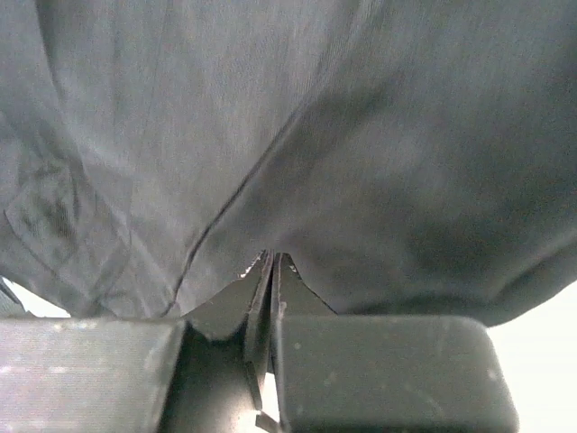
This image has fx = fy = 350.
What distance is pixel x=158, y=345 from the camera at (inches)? 1.3
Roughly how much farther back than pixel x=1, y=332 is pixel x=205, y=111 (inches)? 5.1
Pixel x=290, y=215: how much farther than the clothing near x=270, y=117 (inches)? 0.9
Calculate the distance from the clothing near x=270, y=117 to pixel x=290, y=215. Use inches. 1.8
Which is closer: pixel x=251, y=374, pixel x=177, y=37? pixel x=251, y=374
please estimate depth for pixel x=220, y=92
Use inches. 6.0
